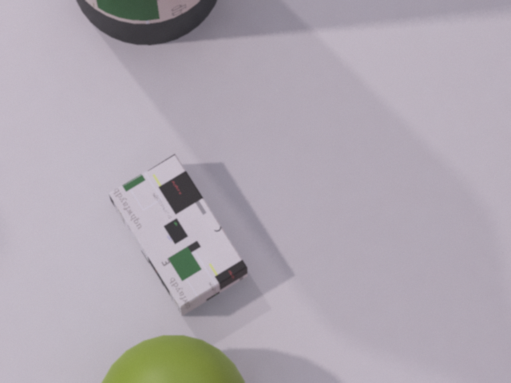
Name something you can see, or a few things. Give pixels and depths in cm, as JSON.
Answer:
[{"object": "box", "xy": [178, 234], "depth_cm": 117.7}]

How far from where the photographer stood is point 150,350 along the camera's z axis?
3.684ft

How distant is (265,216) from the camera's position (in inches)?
47.45

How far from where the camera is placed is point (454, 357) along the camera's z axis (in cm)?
118.6

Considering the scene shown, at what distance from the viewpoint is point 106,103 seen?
122.1 cm

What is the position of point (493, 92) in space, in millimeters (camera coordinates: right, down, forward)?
(135, -56, 1222)

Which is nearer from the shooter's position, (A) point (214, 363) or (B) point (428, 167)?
(A) point (214, 363)

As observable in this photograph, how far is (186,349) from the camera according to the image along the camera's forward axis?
3.682ft

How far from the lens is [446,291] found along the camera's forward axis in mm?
1195

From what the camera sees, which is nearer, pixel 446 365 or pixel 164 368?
pixel 164 368

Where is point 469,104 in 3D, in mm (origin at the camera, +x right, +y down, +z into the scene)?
(121, -49, 1220)

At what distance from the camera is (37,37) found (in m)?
1.230

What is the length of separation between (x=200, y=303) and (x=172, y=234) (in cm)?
4.3

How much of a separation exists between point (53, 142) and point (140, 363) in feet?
0.532

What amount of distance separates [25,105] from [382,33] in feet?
0.681

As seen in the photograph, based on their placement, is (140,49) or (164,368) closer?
(164,368)

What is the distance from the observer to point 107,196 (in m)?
1.208

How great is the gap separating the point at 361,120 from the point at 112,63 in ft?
0.477
